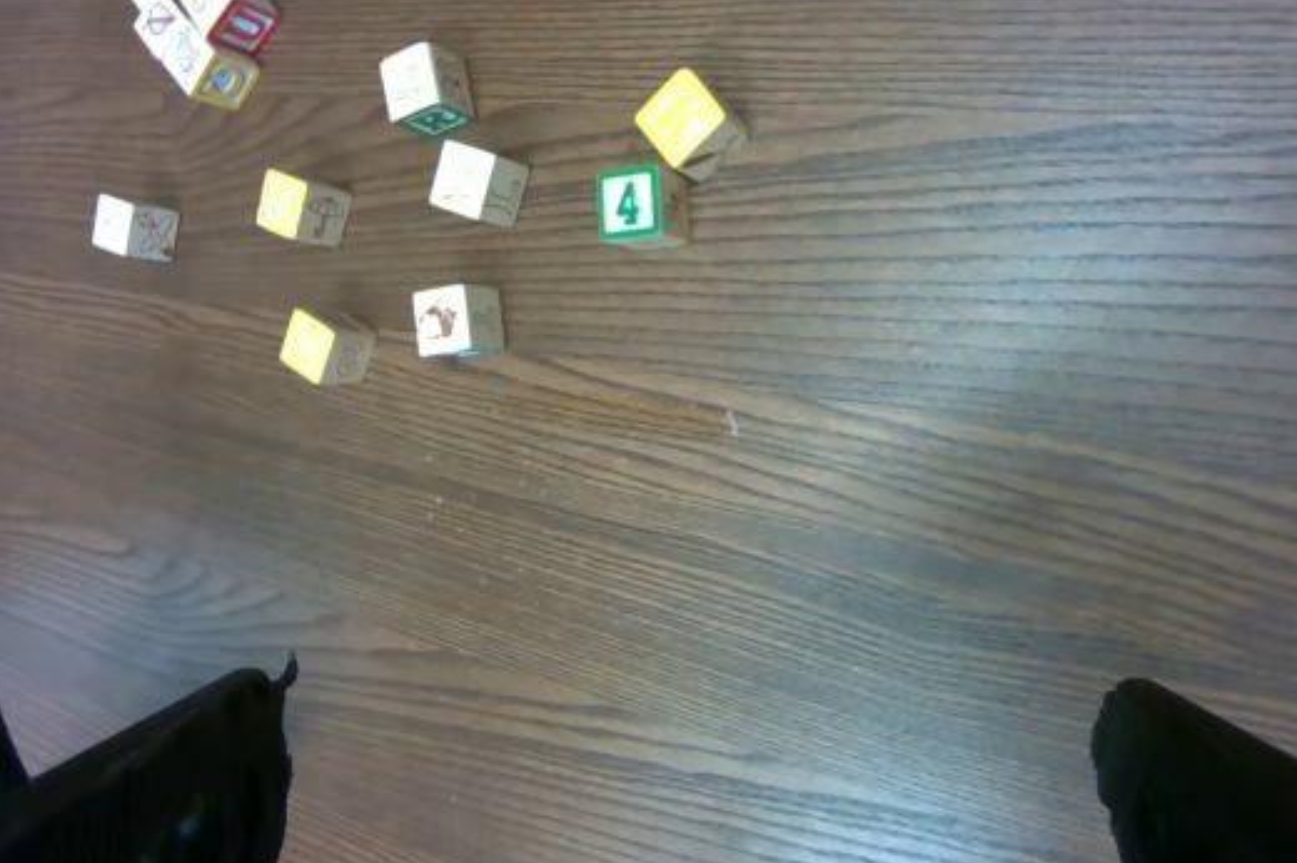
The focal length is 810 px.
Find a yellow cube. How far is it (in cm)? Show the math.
Location: (694, 128)
Edges: (658, 92), (719, 158)
Span in pixels = √((719 - 658)² + (158 - 92)²) = 90 px
True span ≈ 3.6 cm
Distance = focal length × true span / span in pixels = 810 × 3.6 / 90 = 32.4 cm
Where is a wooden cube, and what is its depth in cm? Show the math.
Location: (305, 208)
Edges: (294, 240), (311, 183)
Span in pixels = √((311 - 294)² + (240 - 183)²) = 59 px
True span ≈ 3.0 cm
Distance = focal length × true span / span in pixels = 810 × 3.0 / 59 = 41.2 cm
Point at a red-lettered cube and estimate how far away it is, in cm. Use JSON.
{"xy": [233, 13], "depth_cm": 42.5}
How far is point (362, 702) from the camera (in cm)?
45.3
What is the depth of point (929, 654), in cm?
33.3
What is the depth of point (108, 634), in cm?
53.6
